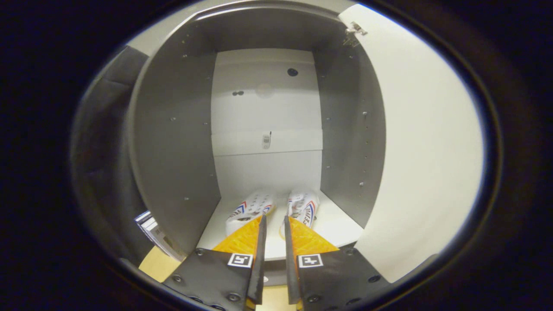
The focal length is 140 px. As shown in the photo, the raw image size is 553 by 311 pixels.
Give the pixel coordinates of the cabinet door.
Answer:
(425, 142)

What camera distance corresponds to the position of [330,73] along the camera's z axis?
30.2 cm

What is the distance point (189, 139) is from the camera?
243 millimetres

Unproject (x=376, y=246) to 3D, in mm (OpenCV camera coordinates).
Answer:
(174, 178, 164)

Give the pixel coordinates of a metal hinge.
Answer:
[352, 30]

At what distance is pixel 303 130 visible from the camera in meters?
0.408

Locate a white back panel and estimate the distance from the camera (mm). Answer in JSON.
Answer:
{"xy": [267, 108], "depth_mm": 384}

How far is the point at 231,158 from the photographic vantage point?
396mm

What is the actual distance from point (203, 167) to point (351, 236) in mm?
369

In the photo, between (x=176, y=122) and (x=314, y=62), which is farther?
(x=314, y=62)

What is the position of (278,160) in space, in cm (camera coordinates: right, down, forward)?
(-0.5, -0.1, 41.7)

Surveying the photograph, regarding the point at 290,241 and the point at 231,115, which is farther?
the point at 231,115

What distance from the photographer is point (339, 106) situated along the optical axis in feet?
0.989

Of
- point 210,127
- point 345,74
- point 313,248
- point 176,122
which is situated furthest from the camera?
point 210,127

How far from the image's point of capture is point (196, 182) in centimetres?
26.1

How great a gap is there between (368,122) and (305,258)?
255 millimetres

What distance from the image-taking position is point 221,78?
34.2 cm

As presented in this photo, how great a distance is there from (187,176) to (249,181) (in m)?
0.214

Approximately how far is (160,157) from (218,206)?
257 mm

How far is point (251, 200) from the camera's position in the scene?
1.107 feet
